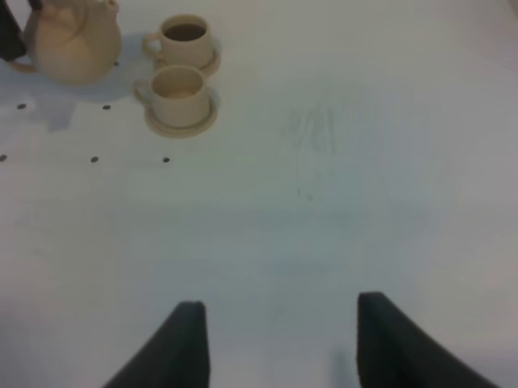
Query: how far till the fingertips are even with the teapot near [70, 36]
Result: 38.9 cm
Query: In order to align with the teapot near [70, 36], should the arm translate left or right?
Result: Left
